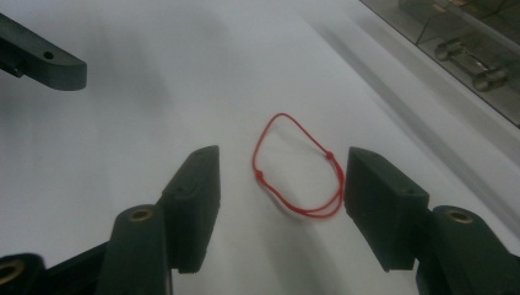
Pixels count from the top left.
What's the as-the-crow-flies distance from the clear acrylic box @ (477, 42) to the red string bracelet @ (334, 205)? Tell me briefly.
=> I get 11.0 cm.
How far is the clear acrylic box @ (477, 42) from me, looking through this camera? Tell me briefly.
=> Somewhere near 13.3 cm.
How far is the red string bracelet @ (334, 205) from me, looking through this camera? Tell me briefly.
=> Around 14.6 cm.
